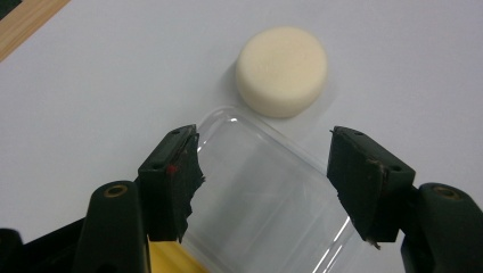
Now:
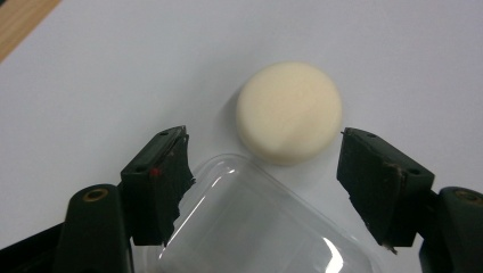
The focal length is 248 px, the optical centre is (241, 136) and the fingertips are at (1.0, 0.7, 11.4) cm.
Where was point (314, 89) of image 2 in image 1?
[304, 48]
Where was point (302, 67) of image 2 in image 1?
[294, 32]
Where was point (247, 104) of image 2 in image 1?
[245, 65]
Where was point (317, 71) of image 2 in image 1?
[307, 35]
